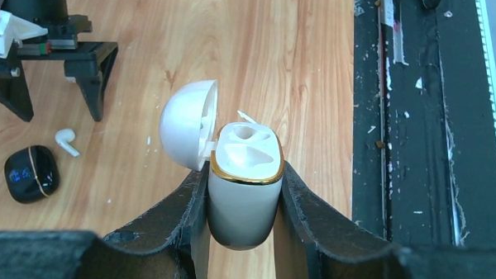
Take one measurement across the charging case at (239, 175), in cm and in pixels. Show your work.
Actual size ≈ 5.8 cm
Opposite edges: (187, 84), (270, 230)
Size in the image = √((270 - 187)² + (230 - 84)²) = 168 px
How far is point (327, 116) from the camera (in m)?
0.39
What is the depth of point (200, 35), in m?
0.42
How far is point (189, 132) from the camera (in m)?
0.12
